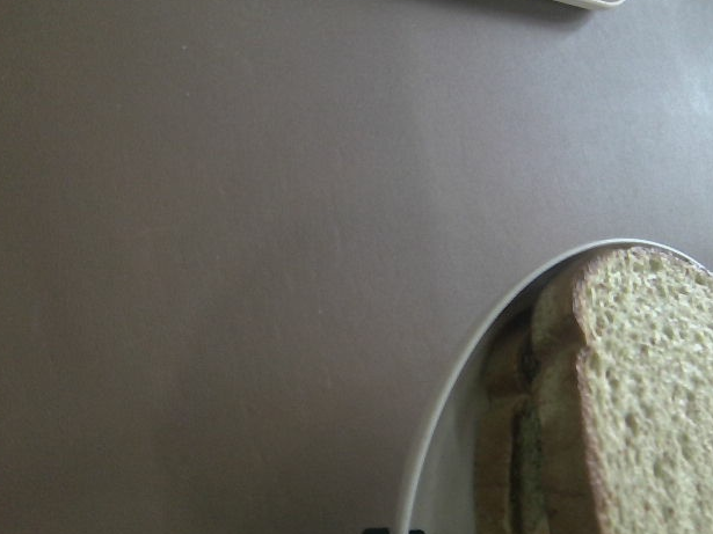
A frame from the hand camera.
As far as I can tell, the point at (393, 494) is twenty-three centimetres from the camera.
The distance of the point at (393, 494) from the point at (682, 348) is about thirteen centimetres.
Comparing the point at (26, 85) with the point at (574, 305), the object at greater depth is the point at (26, 85).
